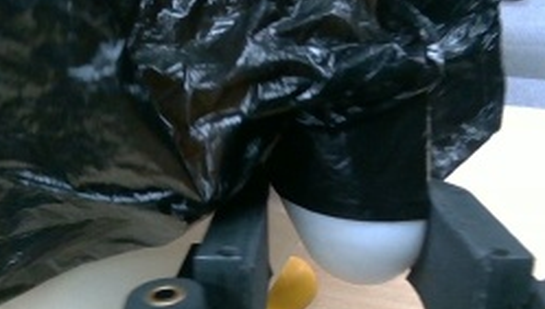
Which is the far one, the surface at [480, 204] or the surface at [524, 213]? surface at [524, 213]
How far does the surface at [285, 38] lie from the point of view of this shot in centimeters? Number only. 7.4
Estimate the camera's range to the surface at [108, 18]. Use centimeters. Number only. 7.0
